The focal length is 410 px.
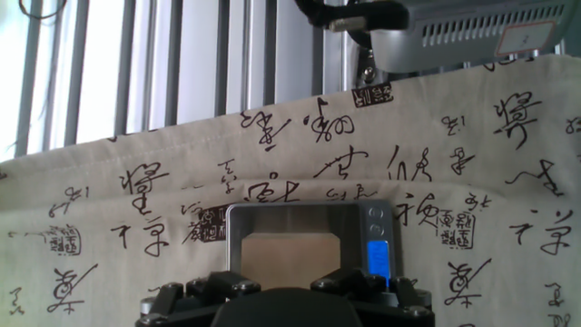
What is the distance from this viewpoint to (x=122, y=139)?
0.32 metres

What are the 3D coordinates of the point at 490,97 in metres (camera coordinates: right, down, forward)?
(0.157, -0.049, 0.328)

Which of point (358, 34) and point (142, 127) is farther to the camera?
point (142, 127)

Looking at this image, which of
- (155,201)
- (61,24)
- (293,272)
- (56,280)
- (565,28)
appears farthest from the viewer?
(61,24)

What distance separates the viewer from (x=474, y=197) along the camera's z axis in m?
0.30

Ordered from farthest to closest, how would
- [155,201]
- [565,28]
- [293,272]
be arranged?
1. [155,201]
2. [293,272]
3. [565,28]

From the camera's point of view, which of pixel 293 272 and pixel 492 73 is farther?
pixel 492 73

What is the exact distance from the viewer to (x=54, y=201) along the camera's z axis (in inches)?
12.51

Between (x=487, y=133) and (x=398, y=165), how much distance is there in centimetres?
7.4

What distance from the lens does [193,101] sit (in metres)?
0.33

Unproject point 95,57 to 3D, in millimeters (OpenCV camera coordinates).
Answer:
(-161, -83, 335)

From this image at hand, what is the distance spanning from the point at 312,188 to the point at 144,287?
147 mm

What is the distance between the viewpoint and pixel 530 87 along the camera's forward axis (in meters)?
0.33

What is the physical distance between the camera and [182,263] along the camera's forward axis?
1.029ft

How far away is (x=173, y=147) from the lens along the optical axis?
1.058ft

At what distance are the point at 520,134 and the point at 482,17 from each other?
209mm

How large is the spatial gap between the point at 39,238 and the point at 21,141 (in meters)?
0.08

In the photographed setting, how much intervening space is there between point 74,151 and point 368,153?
0.744 feet

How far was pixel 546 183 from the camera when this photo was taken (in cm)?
30.9

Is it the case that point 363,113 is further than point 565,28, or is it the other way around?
point 363,113

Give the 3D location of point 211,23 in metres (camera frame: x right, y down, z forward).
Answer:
(-0.068, -0.113, 0.339)

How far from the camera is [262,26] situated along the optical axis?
1.113 feet
